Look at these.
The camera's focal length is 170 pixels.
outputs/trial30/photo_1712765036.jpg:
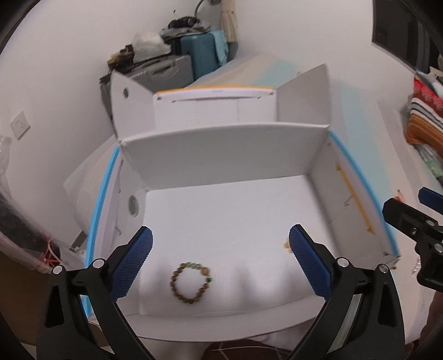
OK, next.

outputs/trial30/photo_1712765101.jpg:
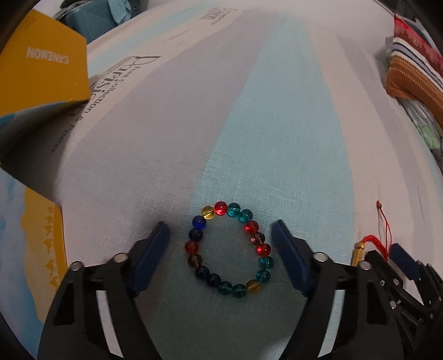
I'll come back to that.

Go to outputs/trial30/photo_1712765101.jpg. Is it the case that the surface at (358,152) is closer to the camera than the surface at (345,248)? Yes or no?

No

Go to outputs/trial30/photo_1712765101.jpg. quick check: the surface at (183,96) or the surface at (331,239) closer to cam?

surface at (331,239)

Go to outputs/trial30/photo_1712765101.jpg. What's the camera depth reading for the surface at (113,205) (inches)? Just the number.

4.6

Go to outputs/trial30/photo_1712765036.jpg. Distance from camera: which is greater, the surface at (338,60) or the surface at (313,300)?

surface at (338,60)

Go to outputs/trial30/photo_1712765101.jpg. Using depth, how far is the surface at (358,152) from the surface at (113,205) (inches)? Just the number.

10.7

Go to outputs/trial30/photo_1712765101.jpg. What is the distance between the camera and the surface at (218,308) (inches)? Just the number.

3.6

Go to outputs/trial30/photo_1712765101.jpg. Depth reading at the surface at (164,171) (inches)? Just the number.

5.3

